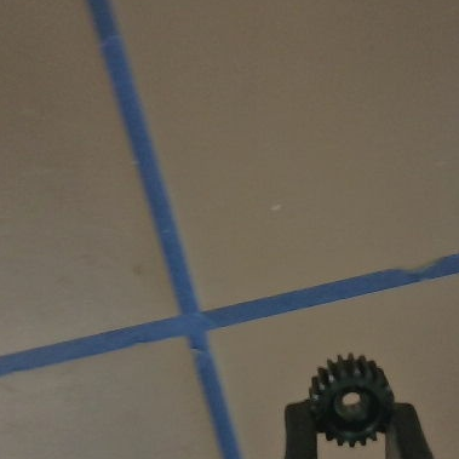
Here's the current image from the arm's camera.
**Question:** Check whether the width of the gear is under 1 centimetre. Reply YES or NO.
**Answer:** NO

